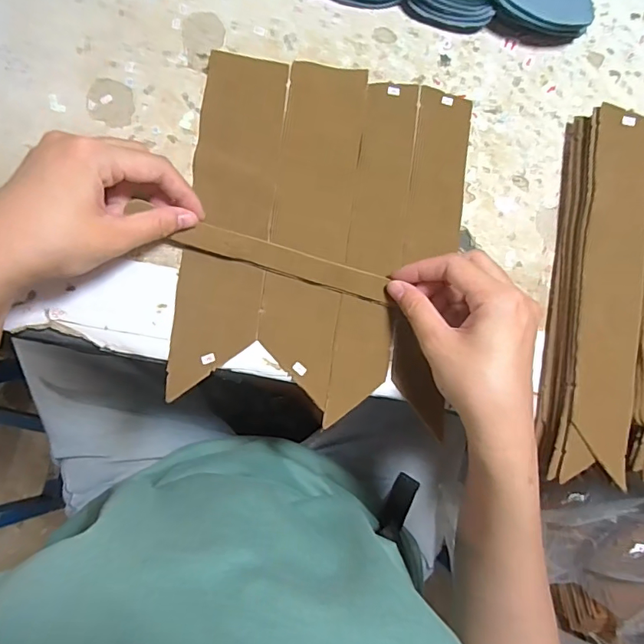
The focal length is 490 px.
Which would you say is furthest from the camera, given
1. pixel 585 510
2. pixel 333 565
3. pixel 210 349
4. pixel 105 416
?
pixel 585 510

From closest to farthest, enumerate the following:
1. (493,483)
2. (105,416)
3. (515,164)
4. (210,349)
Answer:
(493,483)
(210,349)
(515,164)
(105,416)

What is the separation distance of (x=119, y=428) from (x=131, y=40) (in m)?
0.333

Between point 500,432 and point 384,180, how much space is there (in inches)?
7.25

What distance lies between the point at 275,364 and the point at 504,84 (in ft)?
0.871

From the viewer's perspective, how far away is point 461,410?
277 millimetres

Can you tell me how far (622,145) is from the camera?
0.326 m

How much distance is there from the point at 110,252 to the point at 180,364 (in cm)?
8.3

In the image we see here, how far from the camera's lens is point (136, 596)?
0.188m

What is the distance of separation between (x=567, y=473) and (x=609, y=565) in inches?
13.41

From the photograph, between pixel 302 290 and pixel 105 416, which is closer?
pixel 302 290

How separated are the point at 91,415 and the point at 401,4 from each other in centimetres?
44.5

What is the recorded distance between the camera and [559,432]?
1.026 ft

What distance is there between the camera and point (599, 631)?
1.869 feet

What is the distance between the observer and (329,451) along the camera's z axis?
521 millimetres

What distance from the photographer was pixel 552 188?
1.171ft

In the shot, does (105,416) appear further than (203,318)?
Yes

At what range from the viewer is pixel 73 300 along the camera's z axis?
12.24 inches

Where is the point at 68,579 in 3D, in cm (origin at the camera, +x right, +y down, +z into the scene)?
(-9.7, 9.9, 18.7)

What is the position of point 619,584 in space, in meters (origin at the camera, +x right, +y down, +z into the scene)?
(0.329, 0.291, 0.540)

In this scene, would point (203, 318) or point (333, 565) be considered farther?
point (203, 318)

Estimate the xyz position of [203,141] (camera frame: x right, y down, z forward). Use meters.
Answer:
(-0.080, -0.122, 0.329)

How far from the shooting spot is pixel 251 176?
32.8 cm
